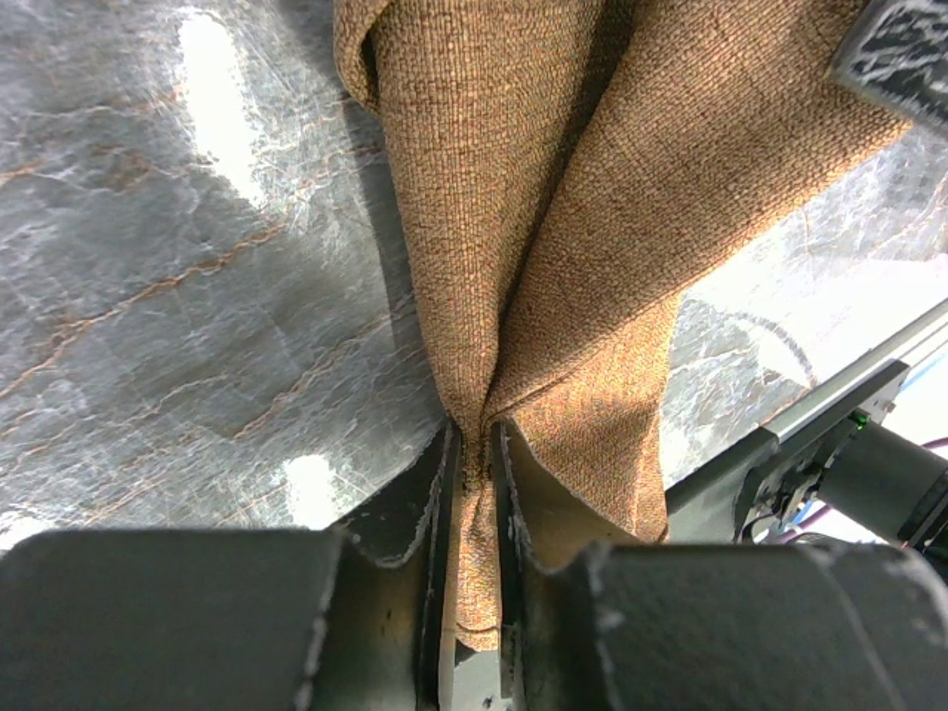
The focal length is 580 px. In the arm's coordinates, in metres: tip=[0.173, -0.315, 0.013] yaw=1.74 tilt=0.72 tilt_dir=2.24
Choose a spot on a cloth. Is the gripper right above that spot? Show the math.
Cloth: at (590, 148)
Spot straight below the gripper: (476, 430)
Offset right in the picture ~ 0.022 m
Offset up in the picture ~ 0.069 m
Picture right, in the arm's axes = (cos(yaw), sin(yaw)) = (cos(1.74), sin(1.74)) = (-0.168, 0.986)
Picture up, in the arm's axes = (-sin(yaw), cos(yaw)) = (-0.986, -0.168)
Move = offset right * picture right + offset up * picture up = 0.022 * (-0.168, 0.986) + 0.069 * (-0.986, -0.168) = (-0.072, 0.010) m
Goal = tip + move = (0.173, -0.315) + (-0.072, 0.010) = (0.101, -0.305) m
Distance to move = sqrt((-0.072)**2 + 0.010**2) = 0.073 m
Lined up (within 0.02 m)? 0.073 >= 0.02, so no
